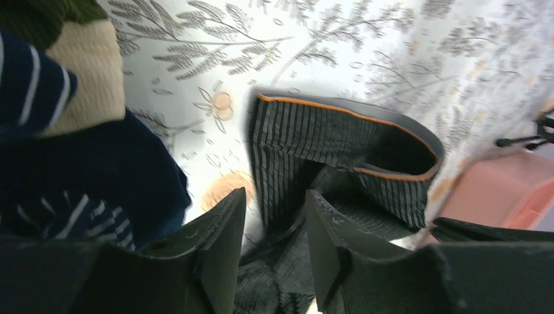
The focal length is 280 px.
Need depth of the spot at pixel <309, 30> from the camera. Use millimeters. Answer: 171
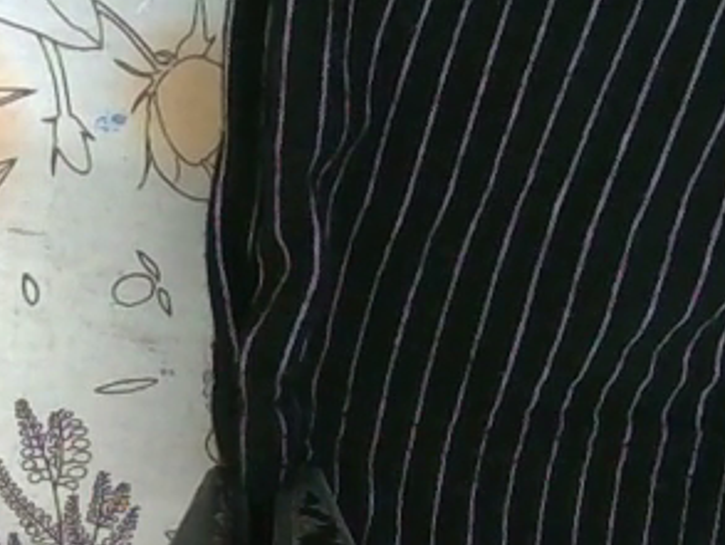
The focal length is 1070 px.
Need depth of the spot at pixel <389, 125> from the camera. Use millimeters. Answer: 143
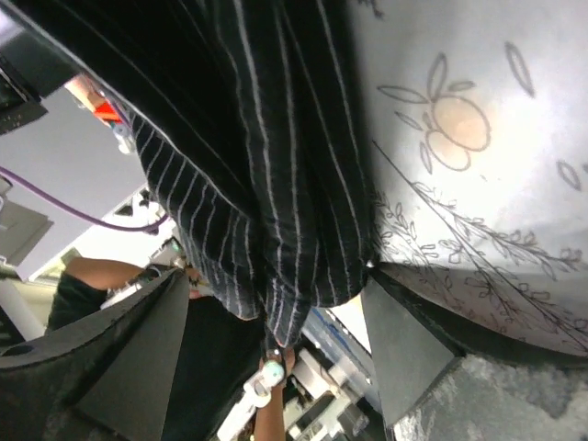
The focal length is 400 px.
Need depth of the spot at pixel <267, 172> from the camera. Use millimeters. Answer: 86
